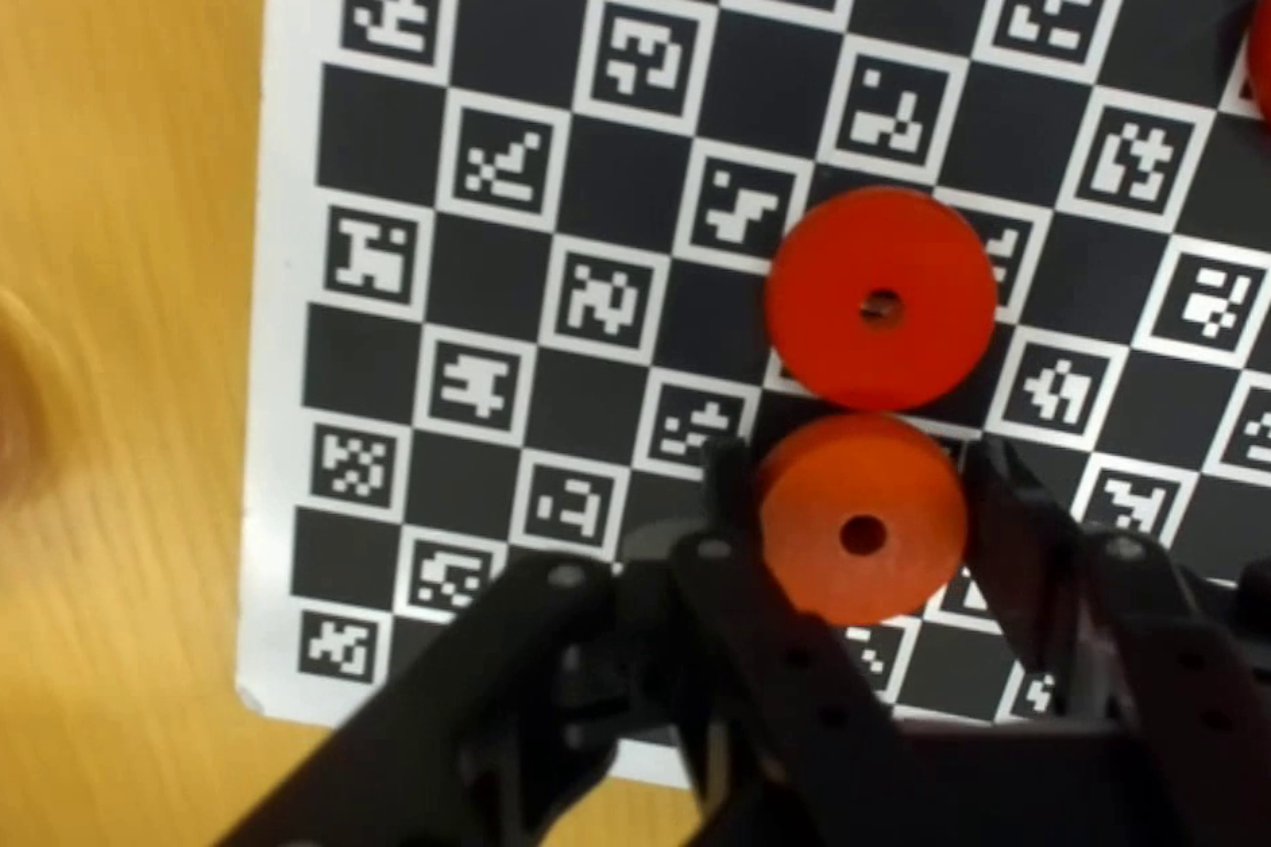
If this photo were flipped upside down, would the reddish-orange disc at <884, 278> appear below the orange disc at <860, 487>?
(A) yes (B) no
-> A
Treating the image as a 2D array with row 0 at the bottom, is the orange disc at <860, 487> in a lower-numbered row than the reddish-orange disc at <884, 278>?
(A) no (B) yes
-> B
